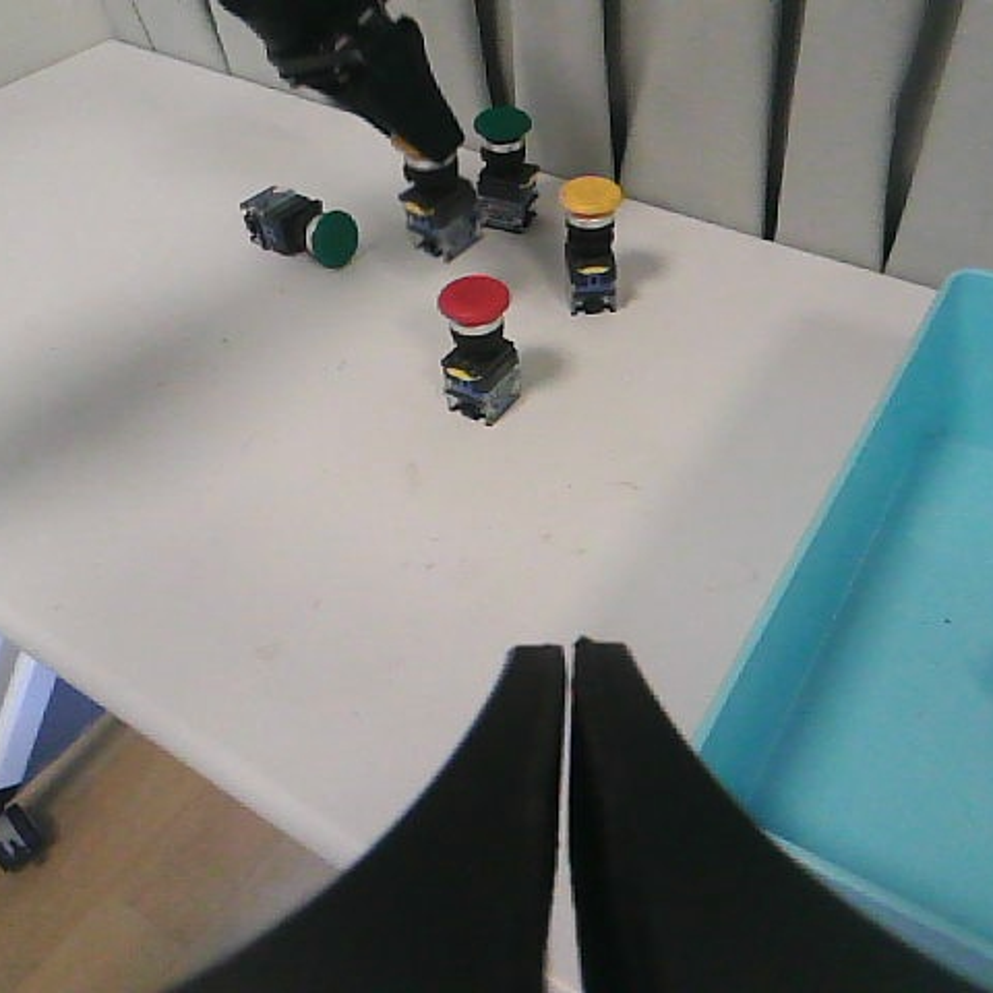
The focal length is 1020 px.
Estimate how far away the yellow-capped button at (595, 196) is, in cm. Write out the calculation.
Real size ~ 3.6 cm
Endpoints: (561, 196), (621, 196)
Size in the image = 621 - 561 = 60 px
Distance = focal length * real size / size in the image = 1020 * 3.6 / 60 = 61.2 cm
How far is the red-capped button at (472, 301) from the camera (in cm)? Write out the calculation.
Real size ~ 3.7 cm
Endpoints: (439, 301), (509, 301)
Size in the image = 509 - 439 = 70 px
Distance = focal length * real size / size in the image = 1020 * 3.7 / 70 = 53.9 cm
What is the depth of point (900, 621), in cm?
47.1
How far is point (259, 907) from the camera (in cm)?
109.1
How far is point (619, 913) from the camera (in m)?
0.067
